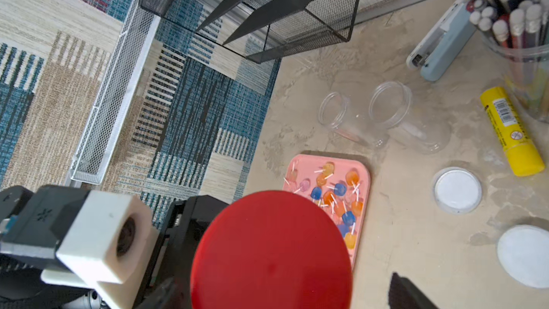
Operator: What's the distance to the pale blue stapler from the camera position? Roughly is fine. Don't use digits.
Robot: thirty-seven centimetres
Operator: So how long's the yellow glue stick? Roughly is fine. Don't use digits.
Robot: ten centimetres
Operator: How far is the red lid seen at (x=271, y=272) from the pale blue stapler seen at (x=440, y=46)? Roughly is fine. Don't use digits.
Robot: thirty-nine centimetres
Operator: Quick one: the yellow glue stick or the red lid seen at (x=271, y=272), which is farther out from the camera?
Robot: the yellow glue stick
